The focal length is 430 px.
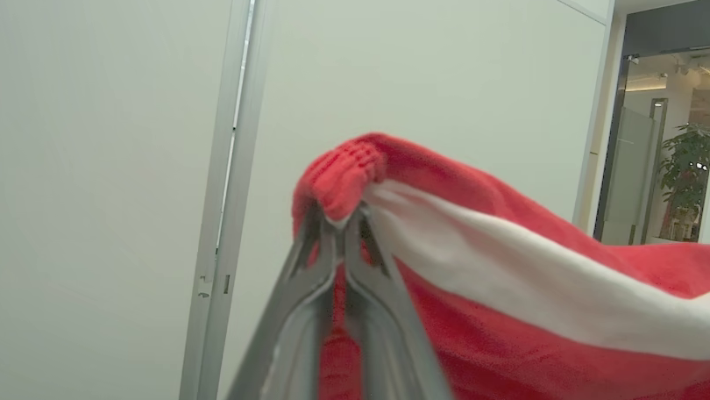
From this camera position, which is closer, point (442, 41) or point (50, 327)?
point (50, 327)

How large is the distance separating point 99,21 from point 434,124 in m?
0.678

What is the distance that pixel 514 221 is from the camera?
115mm

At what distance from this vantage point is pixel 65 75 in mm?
572

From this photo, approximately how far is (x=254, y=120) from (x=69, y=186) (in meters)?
0.306

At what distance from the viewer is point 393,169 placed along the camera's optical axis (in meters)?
0.103

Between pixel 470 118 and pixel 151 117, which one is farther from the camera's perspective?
pixel 470 118

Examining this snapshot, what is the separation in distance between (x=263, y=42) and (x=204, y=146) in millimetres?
207

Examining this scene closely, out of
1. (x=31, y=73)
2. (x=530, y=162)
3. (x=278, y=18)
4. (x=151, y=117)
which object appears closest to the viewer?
(x=31, y=73)

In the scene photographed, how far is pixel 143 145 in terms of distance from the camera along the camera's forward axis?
25.46 inches

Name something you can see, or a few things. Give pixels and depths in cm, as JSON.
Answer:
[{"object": "red garment", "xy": [552, 396], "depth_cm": 12.7}]

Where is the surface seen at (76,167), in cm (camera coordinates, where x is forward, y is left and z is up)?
(60.1, 41.0, 4.7)

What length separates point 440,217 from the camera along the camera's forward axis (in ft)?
0.344

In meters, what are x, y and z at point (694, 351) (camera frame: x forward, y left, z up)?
(0.129, -0.098, -0.044)

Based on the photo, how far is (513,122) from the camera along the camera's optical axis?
1.119 metres

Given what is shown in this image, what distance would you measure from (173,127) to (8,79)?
0.226 m

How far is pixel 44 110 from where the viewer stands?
56.6 centimetres

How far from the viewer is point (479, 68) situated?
1025 millimetres
